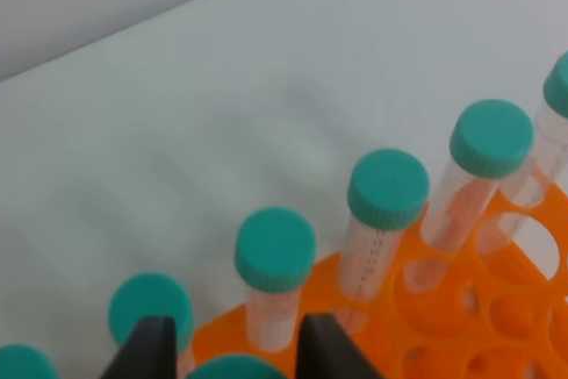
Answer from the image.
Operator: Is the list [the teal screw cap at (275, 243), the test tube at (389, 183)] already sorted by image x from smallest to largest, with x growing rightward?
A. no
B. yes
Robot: B
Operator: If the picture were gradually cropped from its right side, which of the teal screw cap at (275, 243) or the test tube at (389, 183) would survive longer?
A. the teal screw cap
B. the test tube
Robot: A
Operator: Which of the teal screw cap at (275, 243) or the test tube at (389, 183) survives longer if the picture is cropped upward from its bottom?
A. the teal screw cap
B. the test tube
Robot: B
